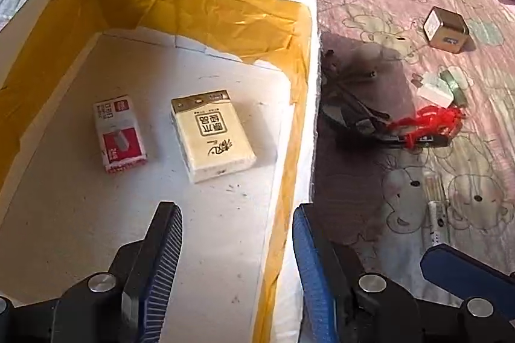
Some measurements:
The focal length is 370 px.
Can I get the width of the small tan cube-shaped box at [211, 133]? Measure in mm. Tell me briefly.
Just about 56 millimeters.
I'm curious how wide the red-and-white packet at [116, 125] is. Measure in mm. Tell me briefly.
Somewhere near 38 millimeters.
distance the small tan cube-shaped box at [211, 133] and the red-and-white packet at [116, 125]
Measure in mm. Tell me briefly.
Close to 85 millimeters.
